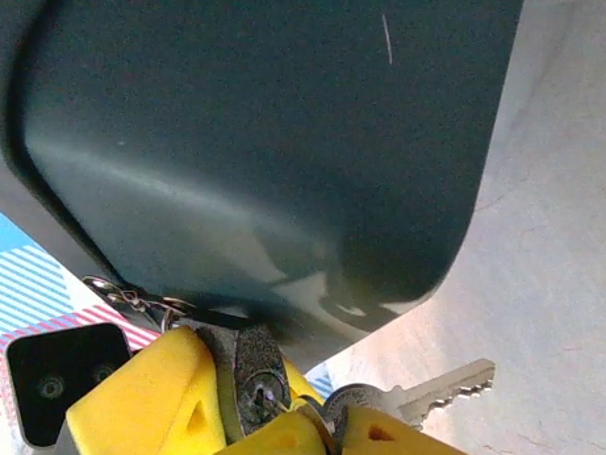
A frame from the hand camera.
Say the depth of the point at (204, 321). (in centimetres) 12.5 cm
